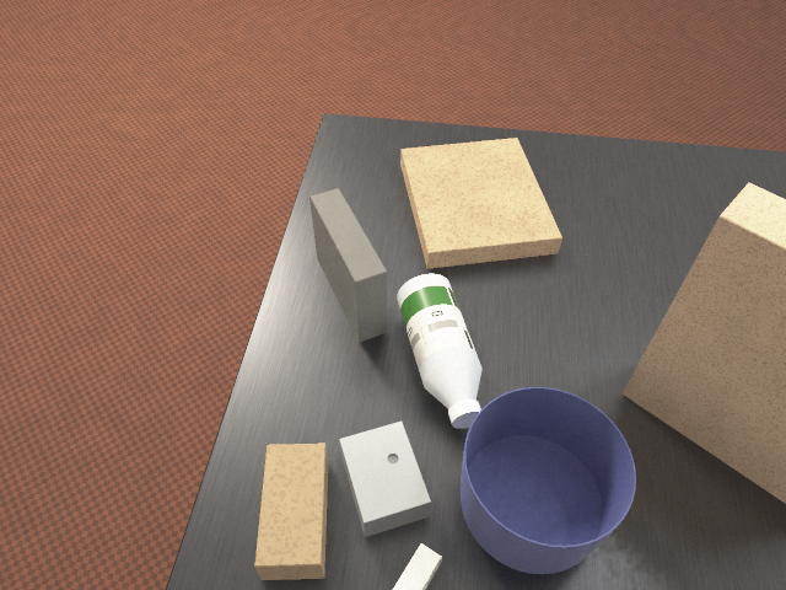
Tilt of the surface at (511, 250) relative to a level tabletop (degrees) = 89
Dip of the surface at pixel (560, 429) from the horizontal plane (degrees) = 86
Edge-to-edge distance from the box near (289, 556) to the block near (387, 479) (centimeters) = 1.2
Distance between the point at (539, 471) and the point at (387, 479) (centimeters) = 14.4
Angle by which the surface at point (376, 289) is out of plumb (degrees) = 0
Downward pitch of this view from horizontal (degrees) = 51
